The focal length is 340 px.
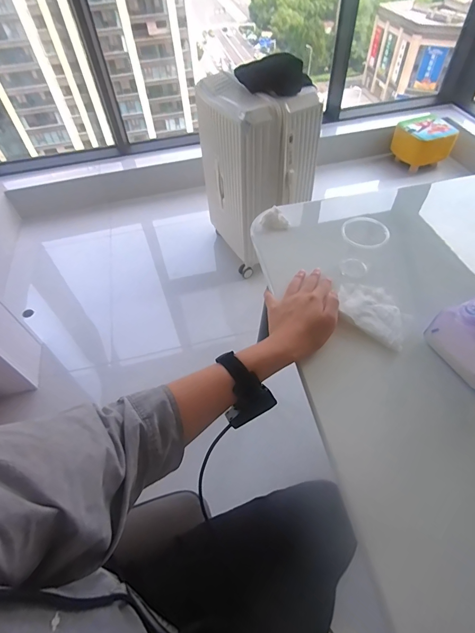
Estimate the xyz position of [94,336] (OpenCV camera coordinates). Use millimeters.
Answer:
(-958, 137, 2305)

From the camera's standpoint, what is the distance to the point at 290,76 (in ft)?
3.619

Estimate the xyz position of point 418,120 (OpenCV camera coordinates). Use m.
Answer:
(1.110, -1.205, 2.113)

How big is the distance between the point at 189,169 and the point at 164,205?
0.322 metres

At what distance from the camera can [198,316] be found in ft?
9.450

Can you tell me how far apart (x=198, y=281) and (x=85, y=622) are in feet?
8.540

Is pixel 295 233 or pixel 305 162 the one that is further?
pixel 305 162

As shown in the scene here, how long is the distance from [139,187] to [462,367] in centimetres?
224.7

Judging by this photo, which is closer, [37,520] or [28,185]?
[37,520]

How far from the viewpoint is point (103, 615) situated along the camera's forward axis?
0.305m

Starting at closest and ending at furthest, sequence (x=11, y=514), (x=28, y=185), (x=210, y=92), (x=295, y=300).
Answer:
(x=11, y=514) < (x=295, y=300) < (x=210, y=92) < (x=28, y=185)

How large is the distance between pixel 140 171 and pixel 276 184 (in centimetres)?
124.9

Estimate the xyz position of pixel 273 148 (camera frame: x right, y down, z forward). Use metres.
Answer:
(0.126, -0.583, 1.195)

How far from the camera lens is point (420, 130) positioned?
2.042 metres

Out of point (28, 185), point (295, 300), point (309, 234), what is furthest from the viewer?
point (28, 185)

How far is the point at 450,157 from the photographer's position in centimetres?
203.8

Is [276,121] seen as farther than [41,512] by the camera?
Yes

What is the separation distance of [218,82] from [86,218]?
1430 mm

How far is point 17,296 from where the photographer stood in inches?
73.79

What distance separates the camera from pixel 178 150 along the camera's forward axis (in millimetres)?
2142

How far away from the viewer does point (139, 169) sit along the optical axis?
86.11 inches

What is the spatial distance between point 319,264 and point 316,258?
1.3 centimetres

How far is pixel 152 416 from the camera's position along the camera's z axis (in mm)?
372
